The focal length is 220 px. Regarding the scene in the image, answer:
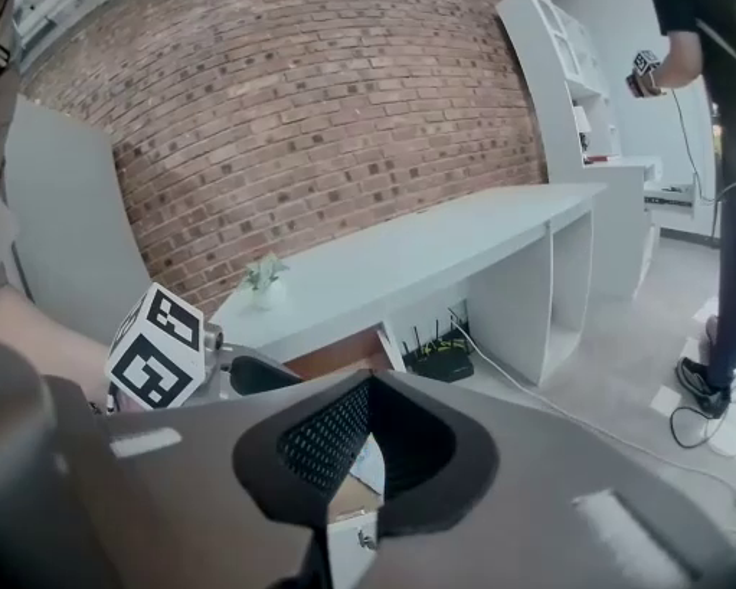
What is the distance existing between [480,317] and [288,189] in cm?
98.7

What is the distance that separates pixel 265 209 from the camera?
2.398 ft

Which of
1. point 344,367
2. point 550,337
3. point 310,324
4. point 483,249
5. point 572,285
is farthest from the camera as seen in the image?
point 550,337

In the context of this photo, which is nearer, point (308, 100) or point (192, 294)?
point (308, 100)

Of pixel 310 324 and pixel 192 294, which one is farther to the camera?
pixel 192 294

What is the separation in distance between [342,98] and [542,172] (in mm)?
1292

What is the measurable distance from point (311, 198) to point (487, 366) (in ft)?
3.46

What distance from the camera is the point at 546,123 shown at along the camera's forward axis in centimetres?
78.0

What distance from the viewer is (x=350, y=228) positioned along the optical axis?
2.769 feet

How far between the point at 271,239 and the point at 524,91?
167.7 cm

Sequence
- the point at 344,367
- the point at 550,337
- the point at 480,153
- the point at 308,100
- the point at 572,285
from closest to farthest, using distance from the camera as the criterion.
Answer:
the point at 344,367, the point at 308,100, the point at 572,285, the point at 550,337, the point at 480,153

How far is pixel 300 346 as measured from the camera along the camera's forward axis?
1.020 ft

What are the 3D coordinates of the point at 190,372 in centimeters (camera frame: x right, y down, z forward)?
(-13.8, 6.4, 14.3)

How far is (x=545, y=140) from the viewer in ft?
2.79

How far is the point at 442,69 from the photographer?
0.67 metres

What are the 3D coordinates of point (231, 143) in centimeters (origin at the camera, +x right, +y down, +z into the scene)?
(-51.0, -53.6, 60.7)

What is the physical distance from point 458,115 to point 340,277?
1.00m

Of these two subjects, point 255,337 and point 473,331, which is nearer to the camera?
point 255,337

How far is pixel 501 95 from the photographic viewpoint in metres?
0.78

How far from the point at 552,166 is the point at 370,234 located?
3.979 ft

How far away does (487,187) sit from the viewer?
95.2 cm

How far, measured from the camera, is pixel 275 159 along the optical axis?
67.5 cm

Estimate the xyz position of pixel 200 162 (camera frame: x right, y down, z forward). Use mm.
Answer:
(-624, -466, 599)
